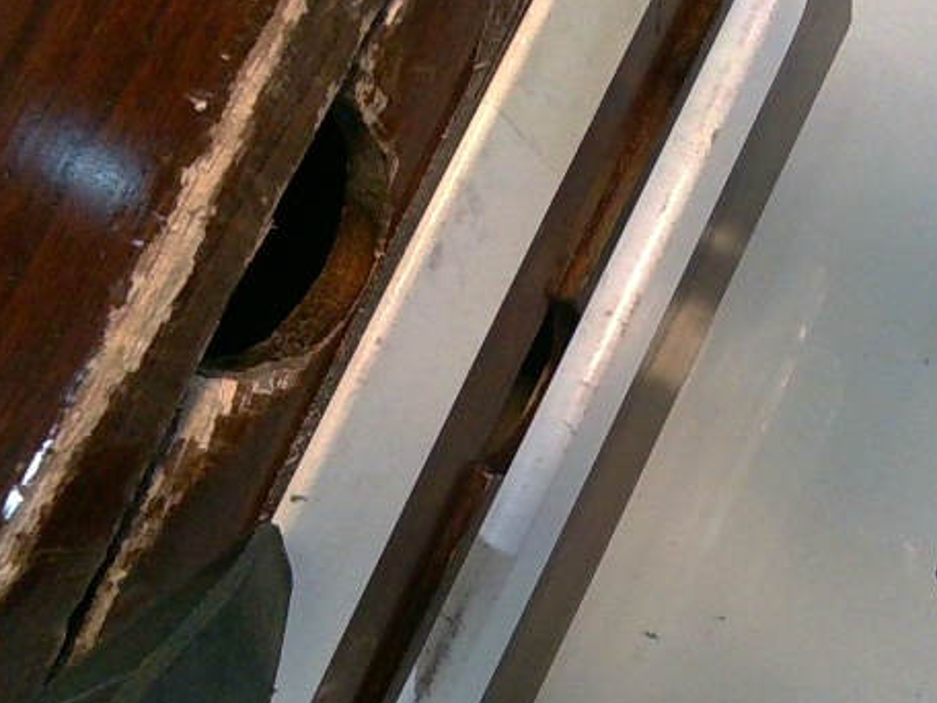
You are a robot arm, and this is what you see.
Prompt: Calculate the end-effector-frame translation, excluding approach, that aligns the gripper with the handle near x=656, y=249. Measure in centimeters. Just the number. Use signs: + is left and down.
Response: (-1, -3)

Prompt: Distance of the handle near x=656, y=249 from the lens? Measure in centimeters. Just the number.
Response: 12

